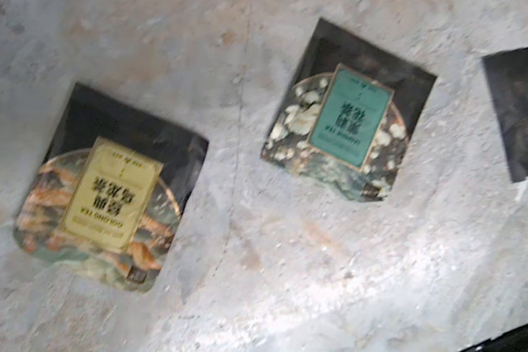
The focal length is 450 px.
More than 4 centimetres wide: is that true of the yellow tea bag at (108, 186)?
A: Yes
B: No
A
